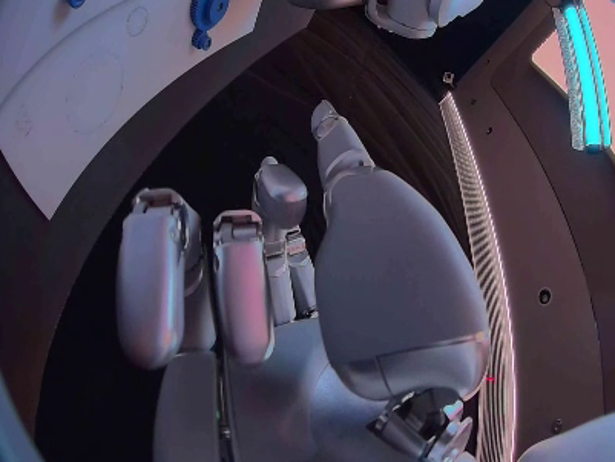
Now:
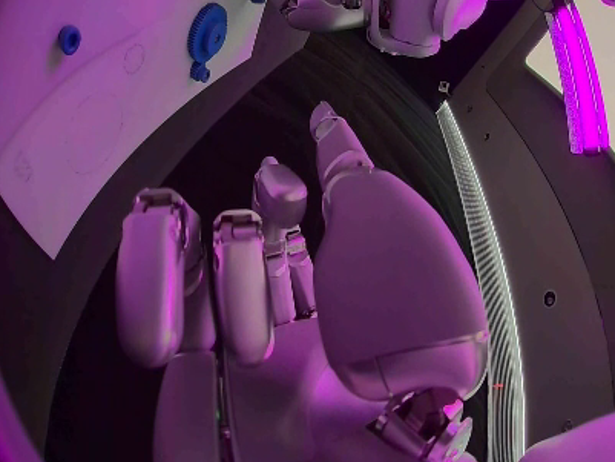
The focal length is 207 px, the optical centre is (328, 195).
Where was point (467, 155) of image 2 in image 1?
[468, 148]
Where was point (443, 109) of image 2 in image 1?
[447, 100]
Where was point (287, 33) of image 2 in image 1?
[289, 9]
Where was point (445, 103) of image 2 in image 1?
[449, 94]
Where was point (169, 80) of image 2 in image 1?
[171, 46]
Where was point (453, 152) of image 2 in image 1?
[454, 144]
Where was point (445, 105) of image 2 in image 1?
[449, 96]
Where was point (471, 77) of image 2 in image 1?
[476, 70]
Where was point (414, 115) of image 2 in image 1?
[416, 102]
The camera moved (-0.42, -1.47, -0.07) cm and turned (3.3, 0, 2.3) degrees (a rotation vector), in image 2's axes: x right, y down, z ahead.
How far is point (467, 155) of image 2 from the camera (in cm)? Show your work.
Same point in image 1: (468, 148)
Lens distortion: too large to triangulate
Estimated depth ≈ 183.5 cm
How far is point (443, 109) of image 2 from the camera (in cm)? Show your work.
Same point in image 1: (447, 100)
Lens distortion: too large to triangulate
Estimated depth ≈ 251.2 cm
